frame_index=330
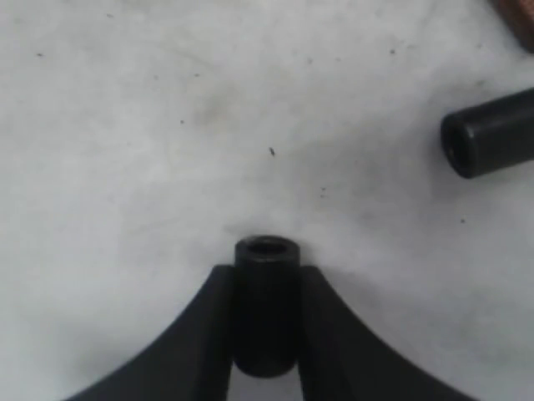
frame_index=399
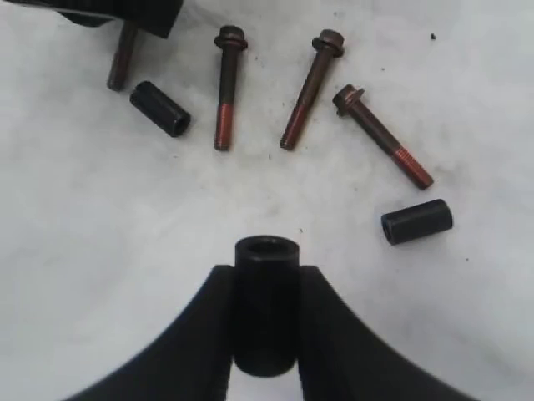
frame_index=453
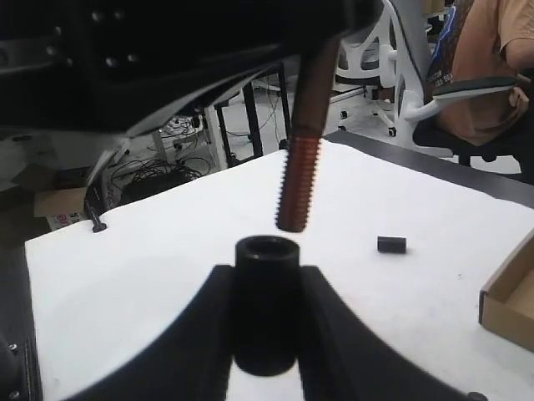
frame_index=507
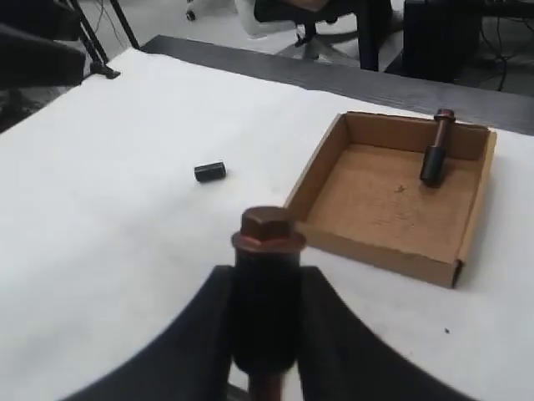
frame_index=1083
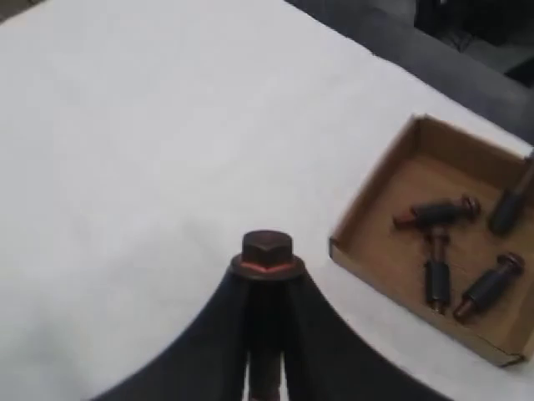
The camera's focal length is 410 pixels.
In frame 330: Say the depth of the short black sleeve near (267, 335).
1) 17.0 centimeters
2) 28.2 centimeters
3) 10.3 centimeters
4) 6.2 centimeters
3
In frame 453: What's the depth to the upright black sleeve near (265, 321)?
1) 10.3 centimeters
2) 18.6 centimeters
1
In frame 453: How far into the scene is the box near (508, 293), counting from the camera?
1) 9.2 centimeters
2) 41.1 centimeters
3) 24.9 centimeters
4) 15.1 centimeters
2
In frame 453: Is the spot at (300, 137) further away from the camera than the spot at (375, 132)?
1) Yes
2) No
2
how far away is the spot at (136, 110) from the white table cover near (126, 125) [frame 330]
0.5 centimeters
